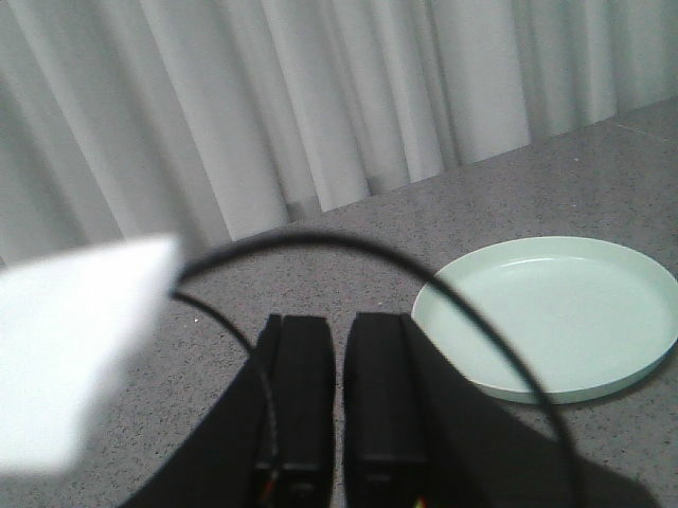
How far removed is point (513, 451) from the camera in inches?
2.71

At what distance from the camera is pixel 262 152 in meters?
0.694

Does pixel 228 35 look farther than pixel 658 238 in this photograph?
Yes

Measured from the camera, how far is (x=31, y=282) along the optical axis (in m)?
0.114

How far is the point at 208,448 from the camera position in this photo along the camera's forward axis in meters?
0.070

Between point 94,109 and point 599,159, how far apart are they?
603 mm

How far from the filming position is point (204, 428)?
0.075 metres

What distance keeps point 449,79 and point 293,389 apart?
2.231 feet

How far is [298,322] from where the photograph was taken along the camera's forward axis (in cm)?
10.9

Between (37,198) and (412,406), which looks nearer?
(412,406)

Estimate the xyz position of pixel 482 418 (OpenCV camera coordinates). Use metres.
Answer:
(0.021, 0.027, 0.076)

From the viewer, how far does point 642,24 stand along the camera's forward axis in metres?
0.714

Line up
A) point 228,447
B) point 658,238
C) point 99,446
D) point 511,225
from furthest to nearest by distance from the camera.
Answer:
point 511,225 → point 658,238 → point 99,446 → point 228,447

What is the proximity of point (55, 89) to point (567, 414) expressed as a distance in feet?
2.017

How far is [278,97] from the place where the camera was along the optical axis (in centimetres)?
67.8

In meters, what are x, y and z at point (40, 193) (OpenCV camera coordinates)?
(-0.393, -0.049, 0.688)

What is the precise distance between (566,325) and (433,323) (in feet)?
0.312

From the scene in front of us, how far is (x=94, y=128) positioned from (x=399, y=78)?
0.380m

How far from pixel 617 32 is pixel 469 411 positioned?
780 mm

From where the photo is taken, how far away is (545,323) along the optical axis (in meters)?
0.383

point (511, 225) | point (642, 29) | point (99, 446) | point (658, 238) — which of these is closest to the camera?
point (99, 446)

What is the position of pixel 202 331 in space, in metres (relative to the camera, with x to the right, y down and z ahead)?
(-0.136, 0.101, 0.518)

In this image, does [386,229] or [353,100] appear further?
[353,100]
